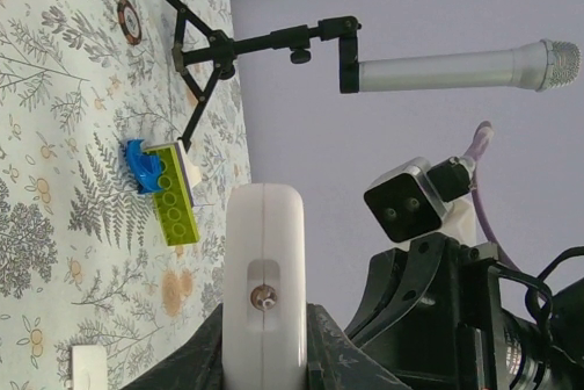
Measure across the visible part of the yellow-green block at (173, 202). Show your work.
True span ≈ 9.7 cm
Edge pixels: (161, 145), (182, 244)
Span in pixels = √((182 - 161)² + (244 - 145)²) = 101 px
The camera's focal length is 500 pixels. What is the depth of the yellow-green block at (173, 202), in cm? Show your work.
Distance = focal length × true span / span in pixels = 500 × 9.7 / 101 = 48.0 cm
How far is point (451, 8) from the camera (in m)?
0.801
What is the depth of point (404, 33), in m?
0.818
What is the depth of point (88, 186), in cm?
37.0
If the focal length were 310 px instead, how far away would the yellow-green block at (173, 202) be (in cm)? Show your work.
Distance = focal length × true span / span in pixels = 310 × 9.7 / 101 = 29.8 cm
